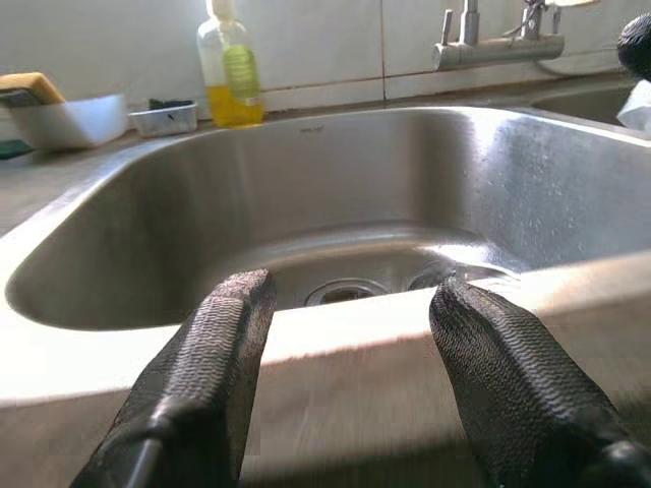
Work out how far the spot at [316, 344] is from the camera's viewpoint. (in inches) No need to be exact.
5

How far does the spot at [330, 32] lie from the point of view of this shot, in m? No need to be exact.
0.57

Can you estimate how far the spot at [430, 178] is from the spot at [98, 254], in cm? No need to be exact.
42

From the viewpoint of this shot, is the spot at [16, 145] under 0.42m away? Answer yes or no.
no

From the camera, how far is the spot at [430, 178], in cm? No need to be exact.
57

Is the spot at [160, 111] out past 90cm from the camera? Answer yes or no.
no

